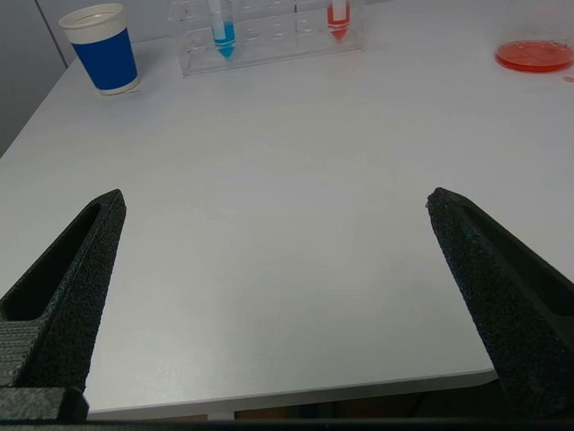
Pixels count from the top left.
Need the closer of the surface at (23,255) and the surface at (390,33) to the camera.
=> The surface at (23,255).
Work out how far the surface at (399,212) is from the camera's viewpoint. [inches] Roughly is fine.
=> 12 in.
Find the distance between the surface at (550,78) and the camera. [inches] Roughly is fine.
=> 17 in.
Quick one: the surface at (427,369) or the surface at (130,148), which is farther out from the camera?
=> The surface at (130,148).
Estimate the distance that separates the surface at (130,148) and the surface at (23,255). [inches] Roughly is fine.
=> 6 in.
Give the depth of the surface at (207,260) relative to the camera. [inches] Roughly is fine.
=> 11 in.
